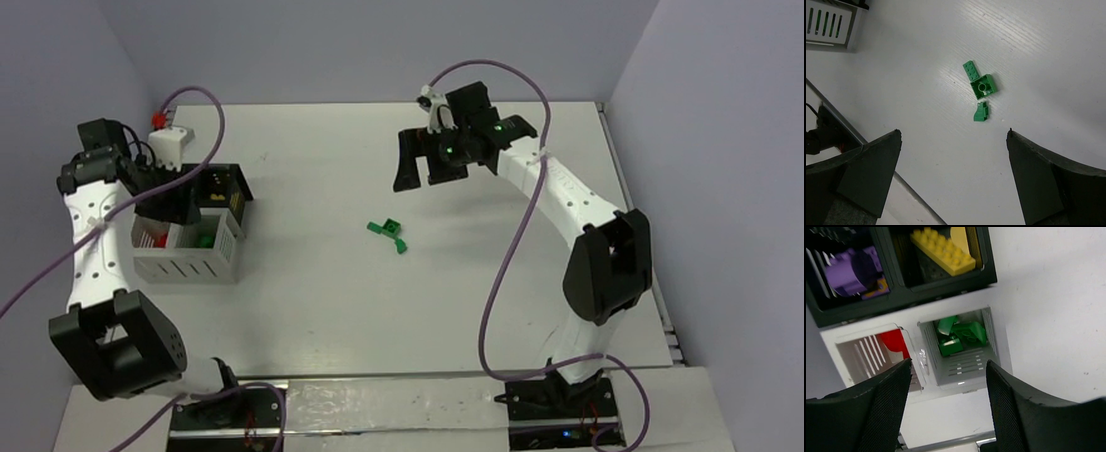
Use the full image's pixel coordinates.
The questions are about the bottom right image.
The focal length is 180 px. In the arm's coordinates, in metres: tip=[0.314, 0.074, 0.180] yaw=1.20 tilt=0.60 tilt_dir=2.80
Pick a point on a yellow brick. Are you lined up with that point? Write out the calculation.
Yellow brick: pixel (942, 250)
Where the gripper would land if it went straight down: (953, 328)
Gap right in the image ≈ -0.013 m
Gap up in the image ≈ 0.100 m
Image right, in the arm's axes = (cos(yaw), sin(yaw)) = (cos(1.20), sin(1.20)) = (0.362, 0.932)
Image up, in the arm's axes = (-sin(yaw), cos(yaw)) = (-0.932, 0.362)
Move = gap right · image right + gap up · image up = -0.013 · (0.362, 0.932) + 0.100 · (-0.932, 0.362) = (-0.098, 0.024) m
Goal = tip + move = (0.314, 0.074) + (-0.098, 0.024) = (0.216, 0.098) m
Distance to move = √((-0.098)² + 0.024²) = 0.101 m
Lined up (within 0.02 m)? 0.101 ≥ 0.02, so no
